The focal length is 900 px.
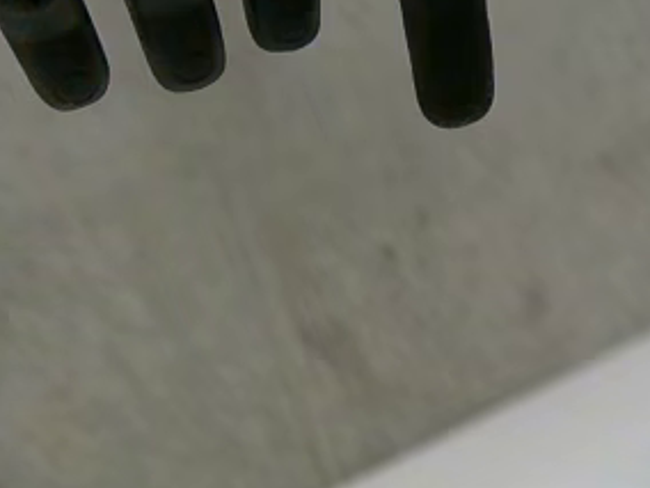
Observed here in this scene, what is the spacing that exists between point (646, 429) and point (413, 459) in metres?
0.18

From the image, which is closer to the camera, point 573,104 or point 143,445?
point 143,445

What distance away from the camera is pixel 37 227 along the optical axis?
1.970ft

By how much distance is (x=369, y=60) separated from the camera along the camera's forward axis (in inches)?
27.15

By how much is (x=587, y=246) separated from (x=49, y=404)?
1.450 ft

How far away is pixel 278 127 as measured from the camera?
661mm

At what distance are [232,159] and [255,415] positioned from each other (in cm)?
18.1

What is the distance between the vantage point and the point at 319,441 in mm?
659

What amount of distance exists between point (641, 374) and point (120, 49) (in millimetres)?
441

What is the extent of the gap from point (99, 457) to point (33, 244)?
0.470ft

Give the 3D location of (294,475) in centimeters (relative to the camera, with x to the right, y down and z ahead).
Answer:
(-2.2, 16.8, 64.9)

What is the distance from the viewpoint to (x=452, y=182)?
71.0 centimetres

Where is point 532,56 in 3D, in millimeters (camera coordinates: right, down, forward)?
(172, -155, 743)

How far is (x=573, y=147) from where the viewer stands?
2.475 ft

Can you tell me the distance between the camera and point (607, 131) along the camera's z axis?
769 mm

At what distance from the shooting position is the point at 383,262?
26.99 inches

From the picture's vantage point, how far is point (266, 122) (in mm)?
659

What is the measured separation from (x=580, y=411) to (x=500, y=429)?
62mm

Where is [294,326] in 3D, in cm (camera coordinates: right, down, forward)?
(-2.1, 6.0, 65.7)
